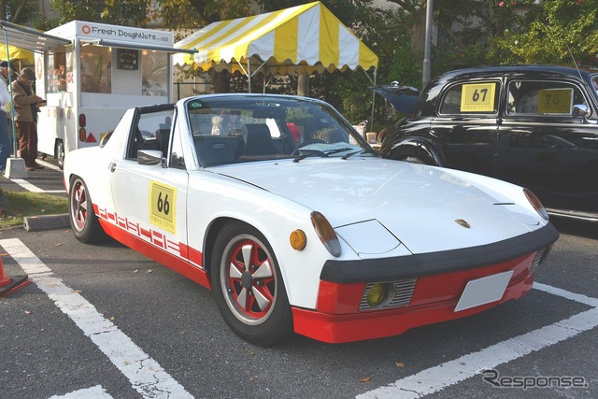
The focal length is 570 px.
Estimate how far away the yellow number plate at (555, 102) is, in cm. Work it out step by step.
Endpoints: (537, 101), (572, 101)
True size ~ 36.1 cm
Apparent size = 572 - 537 = 35 px
Depth = focal length * true size / apparent size = 570 * 36.1 / 35 = 587.9 cm
